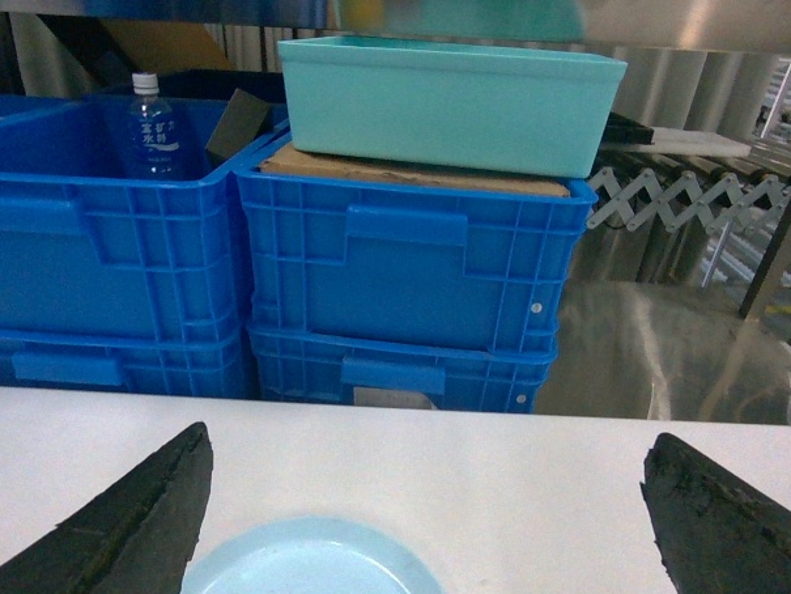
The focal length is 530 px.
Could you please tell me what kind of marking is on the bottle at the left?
White printed characters
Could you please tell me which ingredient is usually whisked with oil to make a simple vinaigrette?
Vinegar
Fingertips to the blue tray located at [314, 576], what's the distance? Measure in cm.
29.4cm.
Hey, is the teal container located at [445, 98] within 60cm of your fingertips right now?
Yes.
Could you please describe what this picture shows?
Two dark gripper fingers reach over a white table with a pale blue round dish on it, with blue crates, a teal box, a bottle and a metal lattice in the background.
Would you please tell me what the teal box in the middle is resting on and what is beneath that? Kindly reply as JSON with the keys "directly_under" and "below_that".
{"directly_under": "a flat brown board", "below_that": "stacked blue crates"}
